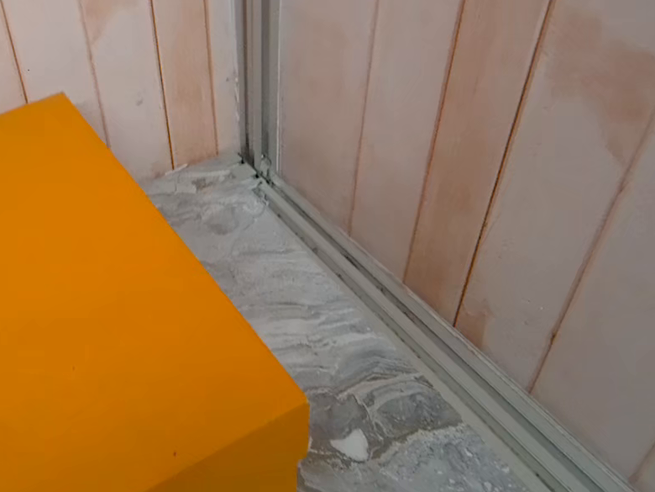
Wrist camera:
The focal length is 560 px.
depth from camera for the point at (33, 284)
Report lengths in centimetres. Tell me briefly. 28.9 centimetres, roughly.
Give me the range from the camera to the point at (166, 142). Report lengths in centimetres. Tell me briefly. Roughly 58.0 centimetres from the viewpoint.
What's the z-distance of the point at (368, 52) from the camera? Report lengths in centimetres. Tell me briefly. Looks like 48.9 centimetres.
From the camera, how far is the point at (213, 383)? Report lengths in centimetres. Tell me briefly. 25.6 centimetres, roughly.
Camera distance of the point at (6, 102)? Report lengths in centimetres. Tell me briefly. About 45.3 centimetres.
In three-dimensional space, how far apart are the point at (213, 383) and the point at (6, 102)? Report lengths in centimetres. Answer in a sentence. The distance is about 35.8 centimetres.
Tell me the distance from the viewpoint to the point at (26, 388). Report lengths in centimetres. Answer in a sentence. Its depth is about 24.3 centimetres.
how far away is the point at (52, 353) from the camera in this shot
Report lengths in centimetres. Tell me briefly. Somewhere near 25.8 centimetres.
